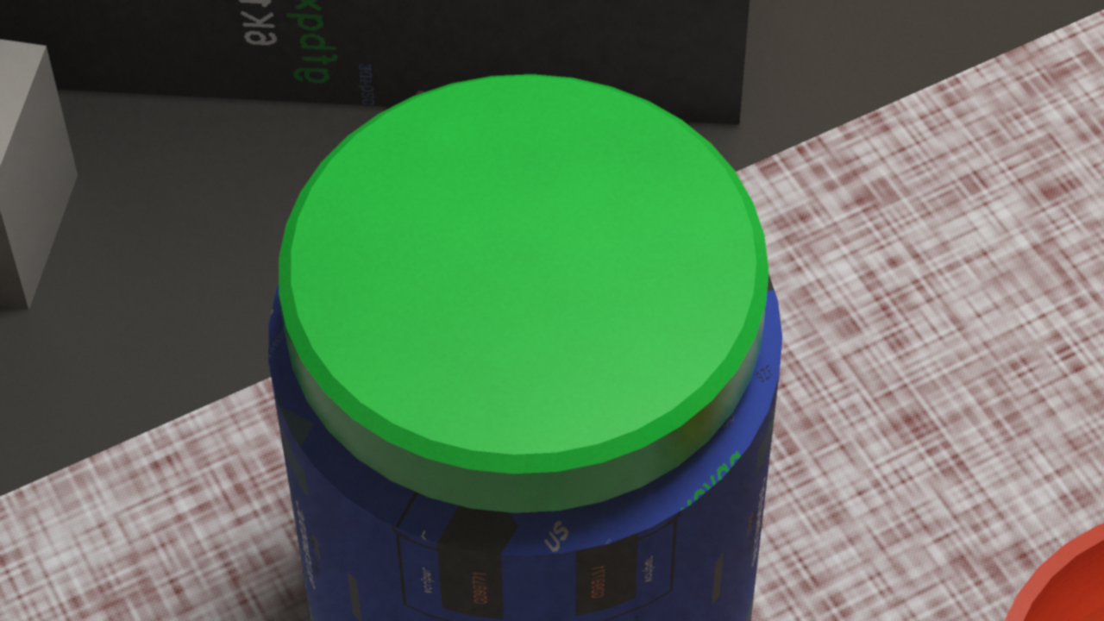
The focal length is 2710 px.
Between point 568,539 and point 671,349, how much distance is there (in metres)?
0.032

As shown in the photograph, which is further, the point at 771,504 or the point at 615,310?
the point at 771,504

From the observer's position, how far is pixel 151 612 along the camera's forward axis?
504mm

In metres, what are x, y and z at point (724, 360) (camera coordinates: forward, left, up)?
(0.397, -0.025, -0.007)

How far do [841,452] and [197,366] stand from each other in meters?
0.128

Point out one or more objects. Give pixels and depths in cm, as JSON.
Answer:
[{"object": "jar", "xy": [526, 363], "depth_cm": 39.7}]

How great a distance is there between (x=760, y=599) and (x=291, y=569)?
0.088 m

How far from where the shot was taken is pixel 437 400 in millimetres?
393

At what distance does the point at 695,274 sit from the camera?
405mm

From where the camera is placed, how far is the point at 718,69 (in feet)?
1.825

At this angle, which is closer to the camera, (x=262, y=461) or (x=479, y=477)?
(x=479, y=477)

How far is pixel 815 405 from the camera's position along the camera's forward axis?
53.0cm

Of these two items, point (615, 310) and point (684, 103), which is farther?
point (684, 103)

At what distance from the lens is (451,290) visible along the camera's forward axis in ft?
1.326

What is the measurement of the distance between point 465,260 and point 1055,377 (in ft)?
0.557

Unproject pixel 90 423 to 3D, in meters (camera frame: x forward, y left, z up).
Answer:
(0.530, 0.090, -0.022)

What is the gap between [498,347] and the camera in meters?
0.398

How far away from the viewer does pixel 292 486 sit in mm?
435
